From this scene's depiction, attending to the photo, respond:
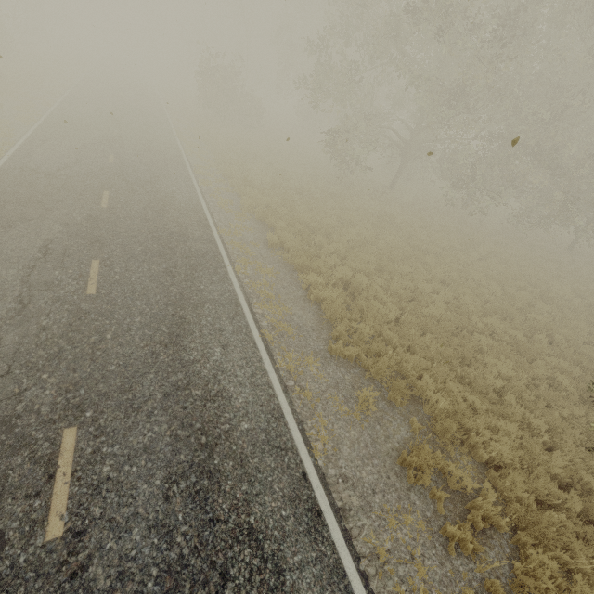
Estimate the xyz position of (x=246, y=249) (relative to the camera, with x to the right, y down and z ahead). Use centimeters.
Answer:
(-187, -177, 1099)

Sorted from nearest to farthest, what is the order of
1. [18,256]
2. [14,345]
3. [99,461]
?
[99,461]
[14,345]
[18,256]

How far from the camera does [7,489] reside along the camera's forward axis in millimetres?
4008

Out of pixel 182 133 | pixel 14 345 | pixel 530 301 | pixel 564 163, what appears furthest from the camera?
pixel 182 133

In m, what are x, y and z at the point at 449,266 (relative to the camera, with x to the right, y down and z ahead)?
(7.00, -1.38, 13.62)

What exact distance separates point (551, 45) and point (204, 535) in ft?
80.5

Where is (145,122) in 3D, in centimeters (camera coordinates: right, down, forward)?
(-1098, -1259, 2148)

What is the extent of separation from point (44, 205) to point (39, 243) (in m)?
2.51

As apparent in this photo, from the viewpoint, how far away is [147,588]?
3.60 meters

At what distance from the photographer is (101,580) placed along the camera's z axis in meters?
3.56

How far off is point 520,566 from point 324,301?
22.9ft

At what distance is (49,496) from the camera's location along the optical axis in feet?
13.3

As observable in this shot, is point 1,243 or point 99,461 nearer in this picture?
point 99,461

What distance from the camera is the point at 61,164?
1255 centimetres

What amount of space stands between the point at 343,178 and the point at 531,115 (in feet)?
35.4

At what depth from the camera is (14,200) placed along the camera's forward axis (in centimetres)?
966

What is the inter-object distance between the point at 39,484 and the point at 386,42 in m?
21.7

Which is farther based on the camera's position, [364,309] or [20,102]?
[20,102]

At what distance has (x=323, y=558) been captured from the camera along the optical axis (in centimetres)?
432

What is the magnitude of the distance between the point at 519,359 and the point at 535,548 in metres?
5.95

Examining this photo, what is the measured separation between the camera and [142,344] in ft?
20.9

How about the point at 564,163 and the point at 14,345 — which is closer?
the point at 14,345

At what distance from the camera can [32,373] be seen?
5316mm
